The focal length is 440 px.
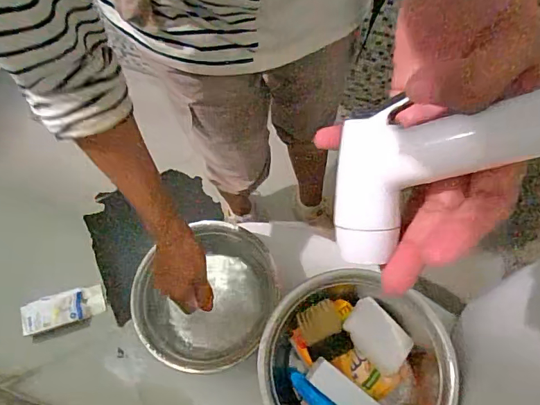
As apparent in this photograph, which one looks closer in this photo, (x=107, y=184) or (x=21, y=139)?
(x=21, y=139)

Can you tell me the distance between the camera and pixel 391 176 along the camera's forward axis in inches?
8.03

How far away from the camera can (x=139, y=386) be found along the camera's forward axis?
1.124m

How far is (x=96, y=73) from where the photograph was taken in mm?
412

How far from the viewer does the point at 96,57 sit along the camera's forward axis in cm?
41.2

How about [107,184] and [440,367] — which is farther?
[107,184]

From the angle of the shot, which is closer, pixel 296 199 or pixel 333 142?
pixel 333 142

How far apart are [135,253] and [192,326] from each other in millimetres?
623

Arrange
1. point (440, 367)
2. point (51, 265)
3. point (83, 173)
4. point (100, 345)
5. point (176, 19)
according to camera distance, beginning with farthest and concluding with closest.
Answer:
point (83, 173) > point (51, 265) > point (100, 345) > point (440, 367) > point (176, 19)

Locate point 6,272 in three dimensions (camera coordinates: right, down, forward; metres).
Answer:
(-0.787, 0.208, 1.294)

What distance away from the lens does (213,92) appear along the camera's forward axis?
608mm

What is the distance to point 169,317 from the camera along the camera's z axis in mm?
694

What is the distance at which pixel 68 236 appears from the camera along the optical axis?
4.835 ft

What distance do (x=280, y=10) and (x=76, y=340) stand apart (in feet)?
3.292

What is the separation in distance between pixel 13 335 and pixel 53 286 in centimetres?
19.6

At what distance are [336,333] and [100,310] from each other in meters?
0.774

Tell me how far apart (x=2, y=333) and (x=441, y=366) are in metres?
1.152

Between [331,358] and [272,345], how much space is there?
94mm

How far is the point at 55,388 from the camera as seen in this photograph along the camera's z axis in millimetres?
1067

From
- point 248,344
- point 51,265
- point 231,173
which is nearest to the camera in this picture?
point 248,344

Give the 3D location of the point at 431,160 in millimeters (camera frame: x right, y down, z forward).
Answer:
(72, -19, 194)

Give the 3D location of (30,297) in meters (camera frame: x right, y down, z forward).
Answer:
(-0.731, 0.289, 1.321)

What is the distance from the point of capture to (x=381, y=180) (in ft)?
0.678
